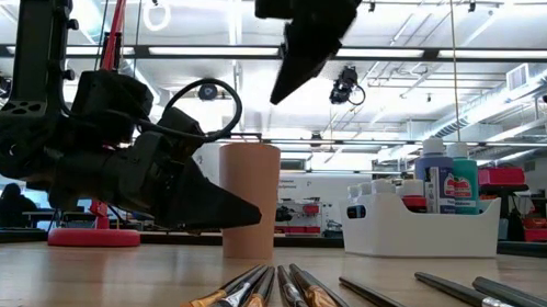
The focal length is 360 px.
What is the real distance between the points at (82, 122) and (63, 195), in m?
0.079
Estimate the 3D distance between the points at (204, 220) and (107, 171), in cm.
10.8
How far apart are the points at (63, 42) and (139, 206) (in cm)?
26.0
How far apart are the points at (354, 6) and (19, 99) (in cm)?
34.2
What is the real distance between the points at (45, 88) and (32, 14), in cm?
8.0
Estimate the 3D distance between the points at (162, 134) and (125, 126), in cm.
11.7
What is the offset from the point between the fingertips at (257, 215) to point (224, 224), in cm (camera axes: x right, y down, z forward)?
-3.2, 1.0, 1.7
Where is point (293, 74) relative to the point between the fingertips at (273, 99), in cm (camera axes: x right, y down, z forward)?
1.9, -2.1, -2.7
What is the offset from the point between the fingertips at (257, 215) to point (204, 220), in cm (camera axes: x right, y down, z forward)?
-4.8, 0.4, -1.7
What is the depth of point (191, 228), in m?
0.364
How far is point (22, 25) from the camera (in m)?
0.375
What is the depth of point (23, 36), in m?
0.373
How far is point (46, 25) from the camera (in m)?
0.375
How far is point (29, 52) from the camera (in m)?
0.372
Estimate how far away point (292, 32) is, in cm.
37.9
